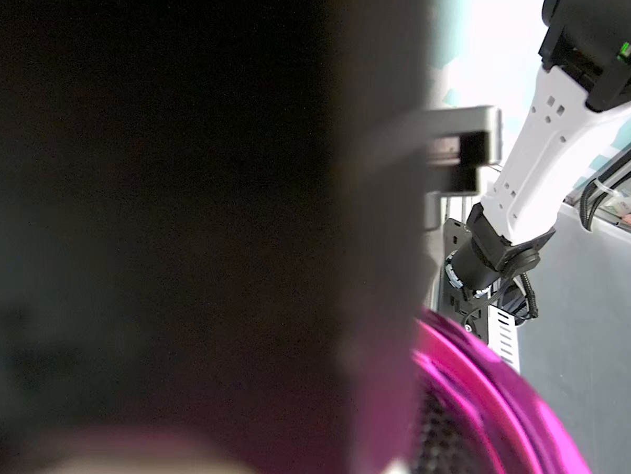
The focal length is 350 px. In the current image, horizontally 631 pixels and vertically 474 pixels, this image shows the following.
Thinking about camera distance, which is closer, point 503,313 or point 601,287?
point 503,313

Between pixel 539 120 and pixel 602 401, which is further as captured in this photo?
pixel 602 401

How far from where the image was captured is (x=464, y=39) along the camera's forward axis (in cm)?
61.1

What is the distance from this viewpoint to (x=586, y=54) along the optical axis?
253 millimetres

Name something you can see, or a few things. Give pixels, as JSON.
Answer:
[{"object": "ring", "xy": [512, 438]}]

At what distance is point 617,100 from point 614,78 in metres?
0.016

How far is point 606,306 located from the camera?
60.2 centimetres

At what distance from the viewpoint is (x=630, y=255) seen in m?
0.698

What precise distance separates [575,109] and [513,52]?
41.2 centimetres

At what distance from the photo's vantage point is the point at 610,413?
19.18 inches

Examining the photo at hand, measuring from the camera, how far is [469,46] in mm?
616

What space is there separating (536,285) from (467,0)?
442 mm

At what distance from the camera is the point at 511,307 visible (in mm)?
510

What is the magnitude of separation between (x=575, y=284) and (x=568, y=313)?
68 mm

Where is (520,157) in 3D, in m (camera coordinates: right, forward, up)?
(0.193, 0.343, 0.072)

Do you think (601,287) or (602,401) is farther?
(601,287)

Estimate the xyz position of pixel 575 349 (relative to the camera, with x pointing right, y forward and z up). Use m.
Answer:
(0.371, 0.532, -0.149)

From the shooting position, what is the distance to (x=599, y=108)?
25.6 cm
